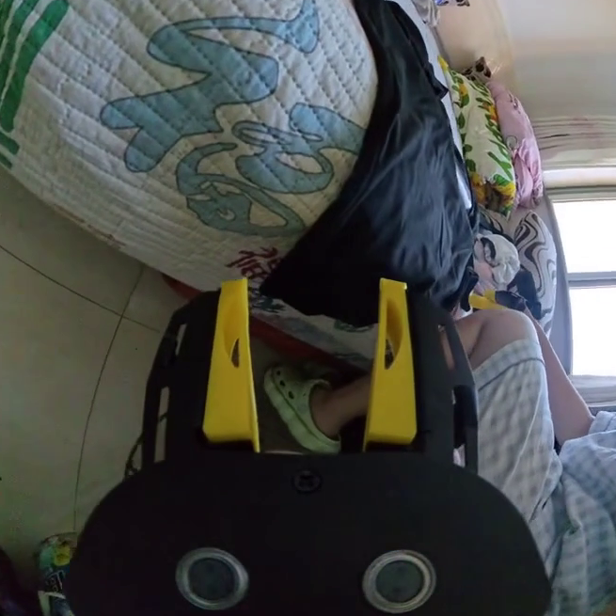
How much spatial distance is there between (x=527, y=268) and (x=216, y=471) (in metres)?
1.30

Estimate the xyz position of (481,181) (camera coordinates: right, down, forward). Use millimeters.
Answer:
(917, -639, 1108)

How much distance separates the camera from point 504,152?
1.06m

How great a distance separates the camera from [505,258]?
0.85m

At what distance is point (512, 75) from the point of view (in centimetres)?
124.5

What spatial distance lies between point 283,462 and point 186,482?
0.02m

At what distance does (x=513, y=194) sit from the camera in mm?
1142

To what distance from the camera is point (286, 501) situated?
4.7 centimetres

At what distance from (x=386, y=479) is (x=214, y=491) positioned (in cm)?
3.6

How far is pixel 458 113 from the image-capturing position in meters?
1.08

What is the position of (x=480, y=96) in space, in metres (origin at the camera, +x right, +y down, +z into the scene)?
(1.103, -1.306, 1.104)

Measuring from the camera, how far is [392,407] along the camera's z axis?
0.07 meters

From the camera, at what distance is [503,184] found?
42.81 inches

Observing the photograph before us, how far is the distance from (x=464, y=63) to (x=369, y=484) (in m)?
2.62

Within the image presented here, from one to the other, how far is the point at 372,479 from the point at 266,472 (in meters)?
0.02

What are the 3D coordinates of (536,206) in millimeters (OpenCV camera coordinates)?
(1614, -659, 1342)

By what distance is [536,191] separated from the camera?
123.2 centimetres
